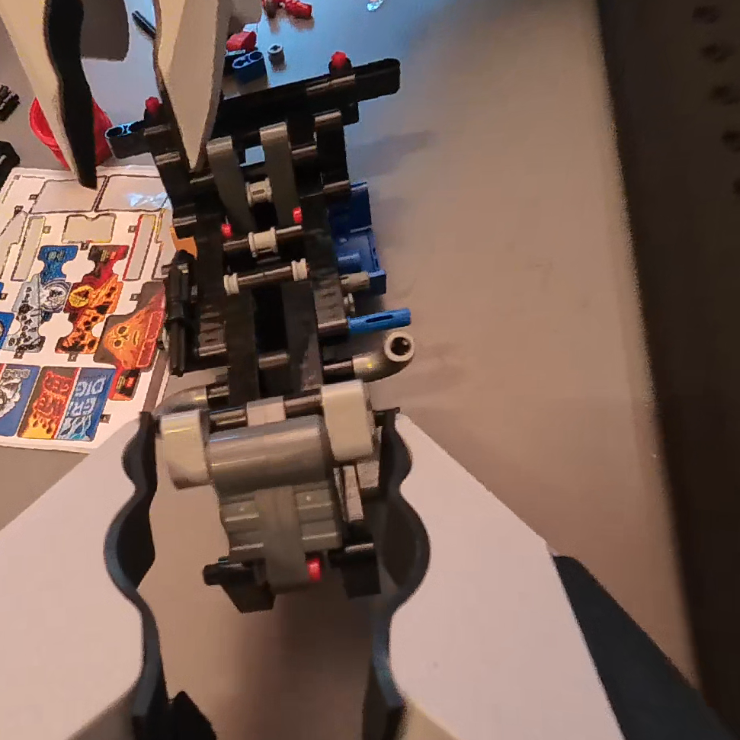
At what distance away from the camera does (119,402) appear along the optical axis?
217mm

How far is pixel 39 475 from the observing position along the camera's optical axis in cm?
20.0

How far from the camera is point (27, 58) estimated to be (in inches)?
7.42

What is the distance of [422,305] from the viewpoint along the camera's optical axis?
0.770 feet

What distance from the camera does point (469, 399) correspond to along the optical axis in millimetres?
212

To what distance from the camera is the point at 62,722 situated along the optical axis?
56 millimetres

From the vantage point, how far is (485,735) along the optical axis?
63mm

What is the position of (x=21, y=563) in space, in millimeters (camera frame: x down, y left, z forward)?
(28, 51, 78)

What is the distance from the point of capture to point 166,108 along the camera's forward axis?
7.50 inches

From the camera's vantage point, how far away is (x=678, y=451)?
188 millimetres
